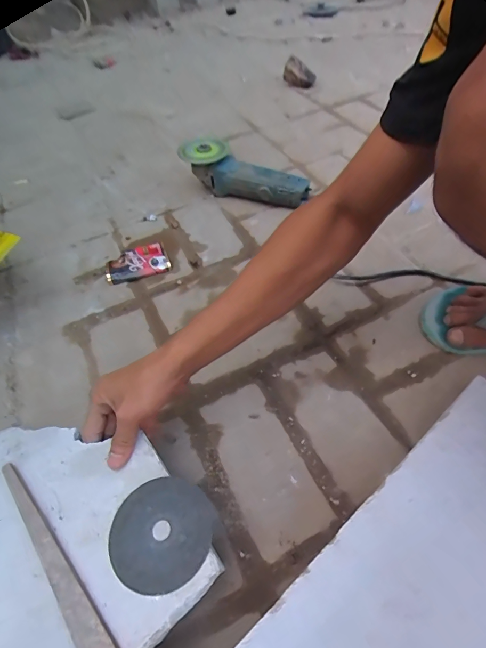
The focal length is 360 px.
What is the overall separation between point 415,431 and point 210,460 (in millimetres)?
238

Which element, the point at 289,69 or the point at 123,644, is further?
the point at 289,69

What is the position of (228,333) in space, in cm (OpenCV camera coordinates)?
(-1.4, 1.0, 36.9)

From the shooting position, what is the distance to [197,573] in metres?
0.29

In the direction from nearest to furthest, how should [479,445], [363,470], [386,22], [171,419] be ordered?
[479,445] < [363,470] < [171,419] < [386,22]

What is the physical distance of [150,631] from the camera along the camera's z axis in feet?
0.88

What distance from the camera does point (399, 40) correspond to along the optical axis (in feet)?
3.42

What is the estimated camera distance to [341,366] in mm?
478

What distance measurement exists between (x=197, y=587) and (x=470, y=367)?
39.2 cm

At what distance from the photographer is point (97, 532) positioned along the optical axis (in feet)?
1.03

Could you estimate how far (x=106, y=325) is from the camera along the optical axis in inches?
22.06

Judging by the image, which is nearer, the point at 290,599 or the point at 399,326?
the point at 290,599

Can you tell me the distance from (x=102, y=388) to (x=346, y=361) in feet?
1.00

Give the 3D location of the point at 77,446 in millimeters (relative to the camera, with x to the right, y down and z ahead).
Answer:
(-168, 125, 367)

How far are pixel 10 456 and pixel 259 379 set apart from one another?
0.944ft

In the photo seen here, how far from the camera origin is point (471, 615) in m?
0.26

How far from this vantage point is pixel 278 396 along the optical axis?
46.4 cm

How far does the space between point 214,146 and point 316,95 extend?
0.41 m

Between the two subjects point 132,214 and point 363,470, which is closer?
point 363,470

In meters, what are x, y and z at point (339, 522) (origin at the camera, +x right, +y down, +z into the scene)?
(0.099, 0.205, 0.372)

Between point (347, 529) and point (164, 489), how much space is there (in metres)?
0.16

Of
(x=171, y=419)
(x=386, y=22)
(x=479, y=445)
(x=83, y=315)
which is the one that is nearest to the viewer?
(x=479, y=445)

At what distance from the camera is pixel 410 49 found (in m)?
0.98
